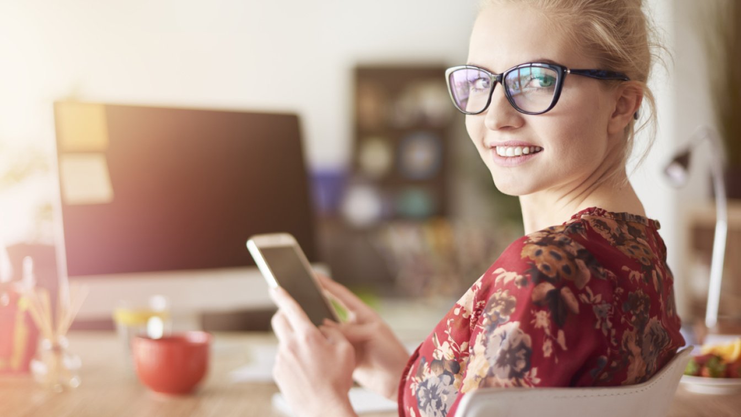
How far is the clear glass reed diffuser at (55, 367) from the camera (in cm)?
128.1
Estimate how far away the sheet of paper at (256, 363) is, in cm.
140.2
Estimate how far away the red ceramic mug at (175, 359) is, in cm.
123.1
